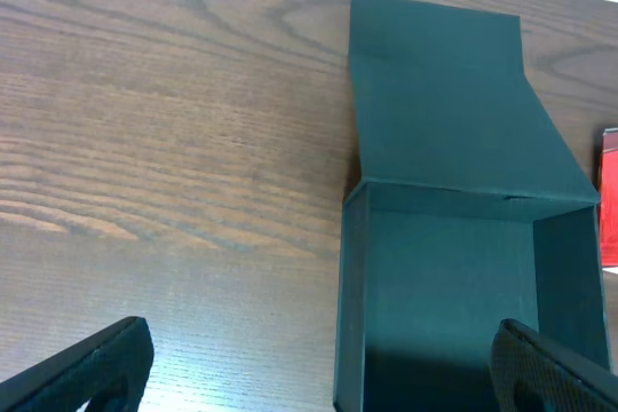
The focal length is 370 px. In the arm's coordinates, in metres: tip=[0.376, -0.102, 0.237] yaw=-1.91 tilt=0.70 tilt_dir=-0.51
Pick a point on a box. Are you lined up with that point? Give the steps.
Box: pixel (469, 238)
Where the gripper would land, going straight down: (277, 306)
Offset right in the image ~ 0.185 m
Offset up in the image ~ 0.066 m
Image right, in the arm's axes = (cos(yaw), sin(yaw)) = (cos(-1.91), sin(-1.91)) = (-0.333, -0.943)
Image up, in the arm's axes = (-sin(yaw), cos(yaw)) = (0.943, -0.333)
Move = offset right * image right + offset up * image up = 0.185 * (-0.333, -0.943) + 0.066 * (0.943, -0.333) = (0.001, -0.196) m
New position = tip + move = (0.376, -0.102) + (0.001, -0.196) = (0.377, -0.298) m
Distance to move = sqrt(0.001**2 + (-0.196)**2) = 0.196 m
Lined up (within 0.02 m)? 0.196 >= 0.02, so no
